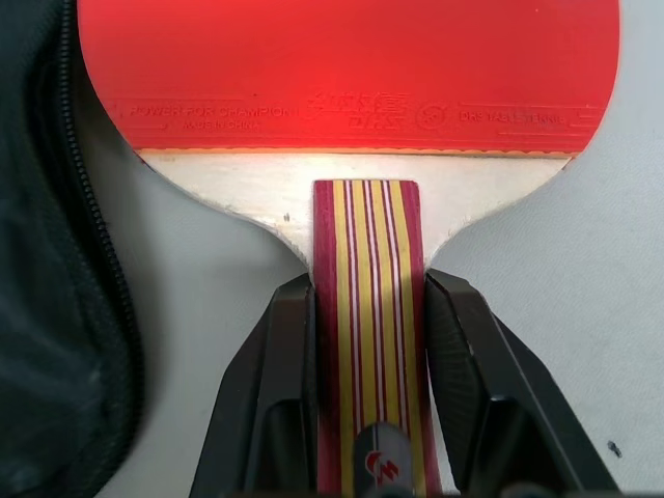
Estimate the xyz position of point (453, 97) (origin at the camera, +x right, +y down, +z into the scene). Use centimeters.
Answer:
(3.3, -3.9, 10.6)

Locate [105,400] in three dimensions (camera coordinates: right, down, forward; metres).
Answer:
(-0.056, 0.038, 0.102)

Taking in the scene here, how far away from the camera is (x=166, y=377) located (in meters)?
0.105

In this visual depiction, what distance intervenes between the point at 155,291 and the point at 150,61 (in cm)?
5.9

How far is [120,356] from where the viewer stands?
0.103 m

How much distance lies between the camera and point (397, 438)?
0.077m

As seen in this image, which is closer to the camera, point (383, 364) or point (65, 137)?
point (383, 364)

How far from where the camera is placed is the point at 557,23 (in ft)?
0.357

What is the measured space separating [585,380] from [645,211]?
5.8 cm

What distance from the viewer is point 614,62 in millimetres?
112

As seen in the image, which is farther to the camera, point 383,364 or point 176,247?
point 176,247

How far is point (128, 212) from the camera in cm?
11.3

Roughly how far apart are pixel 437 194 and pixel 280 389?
63 mm

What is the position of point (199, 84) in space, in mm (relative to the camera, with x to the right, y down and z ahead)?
(-32, -42, 103)

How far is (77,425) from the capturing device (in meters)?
0.101

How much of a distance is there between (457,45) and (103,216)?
106 millimetres

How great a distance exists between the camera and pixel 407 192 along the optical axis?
10.0 centimetres

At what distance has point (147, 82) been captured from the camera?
0.335 ft

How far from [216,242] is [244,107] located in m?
0.037

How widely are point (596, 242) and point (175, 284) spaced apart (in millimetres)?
122
